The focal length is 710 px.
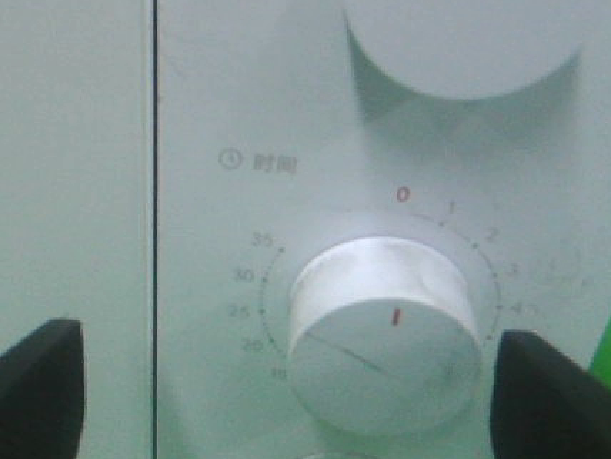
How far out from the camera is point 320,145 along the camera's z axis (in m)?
0.128

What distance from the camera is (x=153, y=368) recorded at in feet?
0.536

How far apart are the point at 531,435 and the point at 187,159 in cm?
7.4

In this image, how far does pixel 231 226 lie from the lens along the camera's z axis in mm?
139

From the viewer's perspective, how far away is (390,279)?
0.129 metres

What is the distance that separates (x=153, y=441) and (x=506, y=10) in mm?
128

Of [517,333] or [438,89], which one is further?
[517,333]

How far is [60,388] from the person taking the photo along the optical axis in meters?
0.102

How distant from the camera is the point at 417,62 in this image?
102 millimetres

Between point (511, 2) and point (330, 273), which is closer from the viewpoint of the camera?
point (511, 2)

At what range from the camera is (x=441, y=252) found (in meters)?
0.140

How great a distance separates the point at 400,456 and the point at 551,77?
98 mm

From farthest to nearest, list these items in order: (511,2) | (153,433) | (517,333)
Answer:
(153,433), (517,333), (511,2)

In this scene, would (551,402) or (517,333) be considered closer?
(551,402)

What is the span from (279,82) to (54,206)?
5.2 centimetres

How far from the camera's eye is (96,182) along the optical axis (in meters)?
0.135

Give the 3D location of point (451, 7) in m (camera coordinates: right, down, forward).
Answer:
(0.020, -0.031, 0.098)

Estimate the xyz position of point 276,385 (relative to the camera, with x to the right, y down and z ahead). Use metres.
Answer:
(-0.007, 0.035, 0.162)

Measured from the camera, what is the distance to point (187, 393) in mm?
165

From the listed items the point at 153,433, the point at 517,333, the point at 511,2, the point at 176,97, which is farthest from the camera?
the point at 153,433

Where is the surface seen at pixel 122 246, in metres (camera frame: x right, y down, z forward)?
(-0.037, 0.003, 0.143)

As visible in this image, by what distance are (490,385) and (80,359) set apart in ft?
0.296

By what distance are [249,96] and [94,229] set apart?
0.043 m
